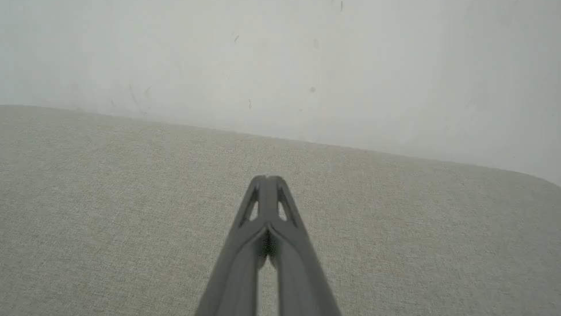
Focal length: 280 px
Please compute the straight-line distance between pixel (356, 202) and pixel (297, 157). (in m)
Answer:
About 0.113m
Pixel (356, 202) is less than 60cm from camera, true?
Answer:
Yes
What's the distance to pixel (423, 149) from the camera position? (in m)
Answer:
About 0.610m
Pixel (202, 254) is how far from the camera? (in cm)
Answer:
About 25.4cm
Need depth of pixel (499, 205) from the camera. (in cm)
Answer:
About 37.6cm
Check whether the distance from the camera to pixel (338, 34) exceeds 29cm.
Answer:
Yes
